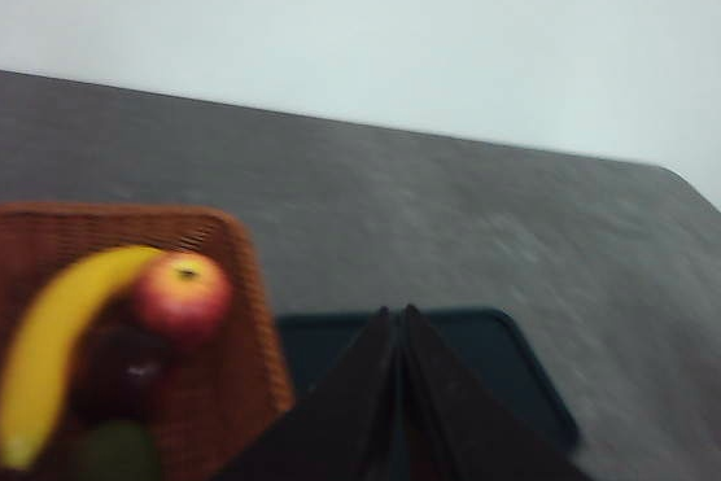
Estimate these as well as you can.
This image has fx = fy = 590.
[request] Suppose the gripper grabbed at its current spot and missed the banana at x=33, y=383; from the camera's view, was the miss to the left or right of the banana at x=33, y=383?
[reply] Right.
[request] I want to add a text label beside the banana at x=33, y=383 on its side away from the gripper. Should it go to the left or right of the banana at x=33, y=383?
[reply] Left.
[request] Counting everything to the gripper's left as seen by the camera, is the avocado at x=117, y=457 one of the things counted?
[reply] Yes.
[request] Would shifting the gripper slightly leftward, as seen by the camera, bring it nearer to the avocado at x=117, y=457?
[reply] Yes.
